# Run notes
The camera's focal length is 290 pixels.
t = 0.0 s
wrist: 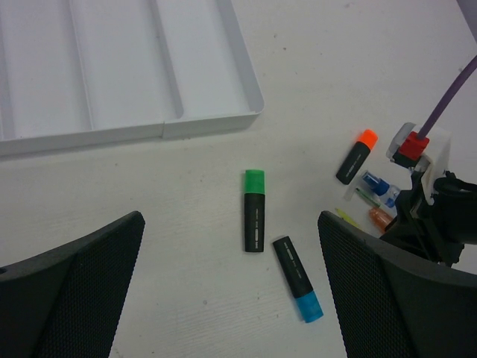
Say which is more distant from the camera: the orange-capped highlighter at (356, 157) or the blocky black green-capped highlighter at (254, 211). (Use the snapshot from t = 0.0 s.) the orange-capped highlighter
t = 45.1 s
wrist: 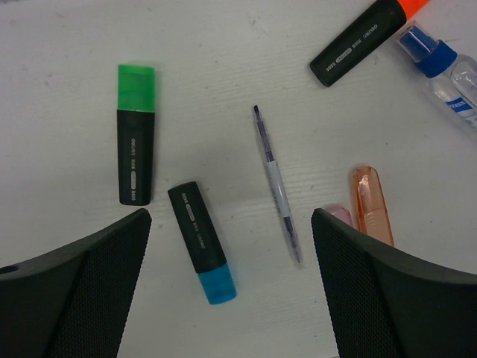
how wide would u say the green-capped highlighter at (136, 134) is approximately 0.026 metres
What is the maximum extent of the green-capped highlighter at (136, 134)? approximately 0.103 metres
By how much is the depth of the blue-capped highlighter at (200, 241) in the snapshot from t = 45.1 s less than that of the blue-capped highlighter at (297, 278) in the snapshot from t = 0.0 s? 0.125 metres
